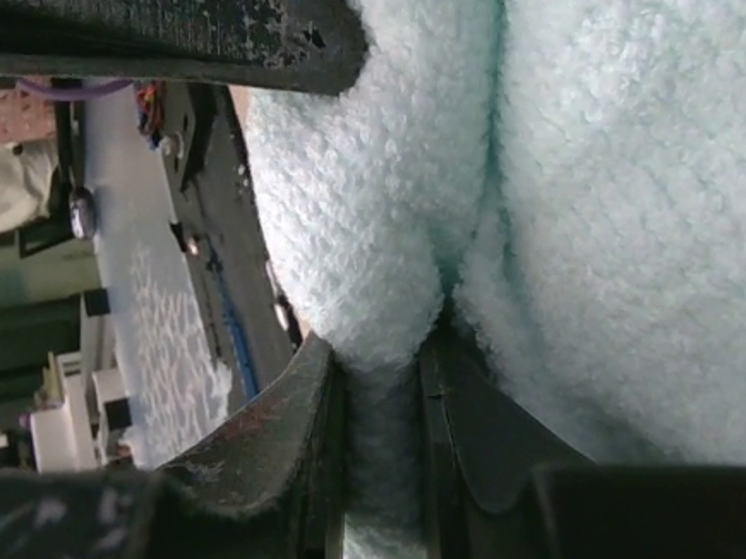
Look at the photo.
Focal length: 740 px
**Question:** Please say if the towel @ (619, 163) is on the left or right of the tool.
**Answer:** Looks like right.

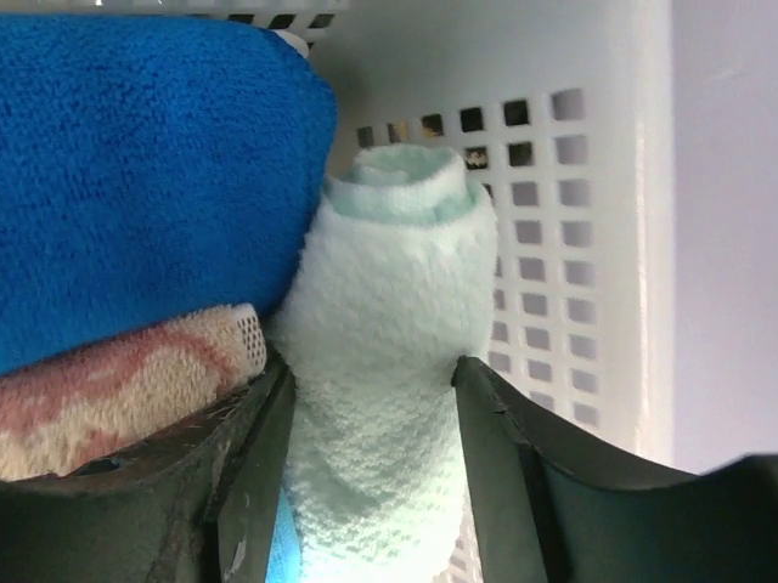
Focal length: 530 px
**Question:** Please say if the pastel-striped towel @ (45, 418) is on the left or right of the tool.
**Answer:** Looks like left.

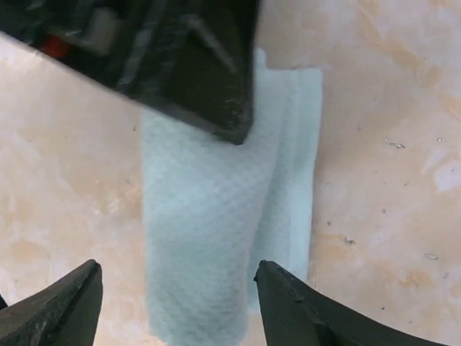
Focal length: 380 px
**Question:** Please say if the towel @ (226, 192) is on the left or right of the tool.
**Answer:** Looks like right.

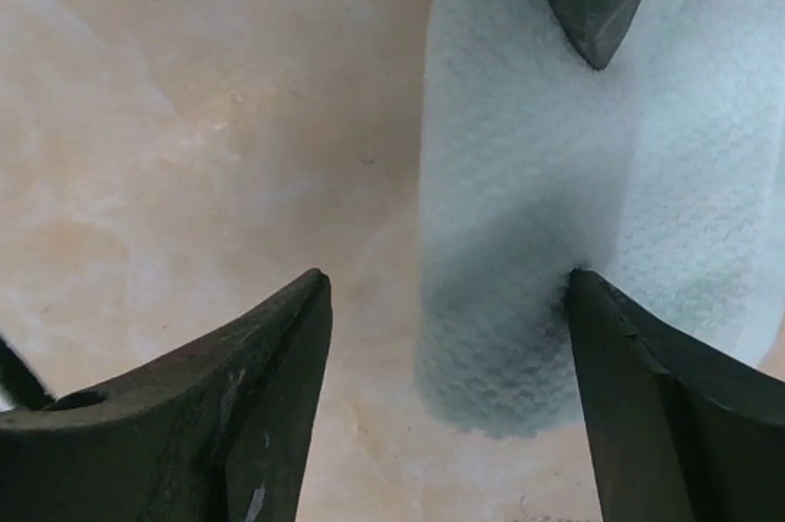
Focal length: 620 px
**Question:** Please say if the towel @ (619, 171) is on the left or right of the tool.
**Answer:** Looks like right.

